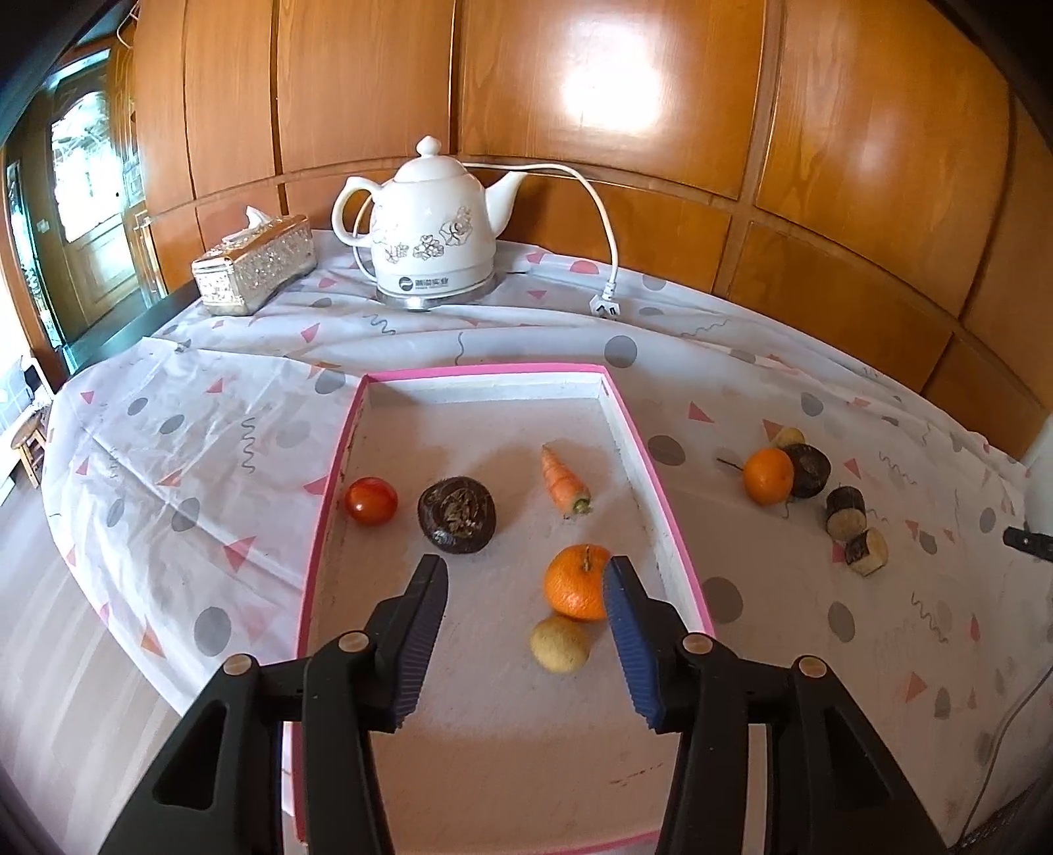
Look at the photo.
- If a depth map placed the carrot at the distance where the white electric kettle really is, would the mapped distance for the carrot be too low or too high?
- Too high
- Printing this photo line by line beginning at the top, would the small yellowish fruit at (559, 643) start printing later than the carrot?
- Yes
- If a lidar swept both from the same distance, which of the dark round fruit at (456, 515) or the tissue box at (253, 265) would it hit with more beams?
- The tissue box
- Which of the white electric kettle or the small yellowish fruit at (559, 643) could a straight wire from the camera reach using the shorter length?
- The small yellowish fruit
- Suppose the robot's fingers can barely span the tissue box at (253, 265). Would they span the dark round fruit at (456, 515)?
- Yes
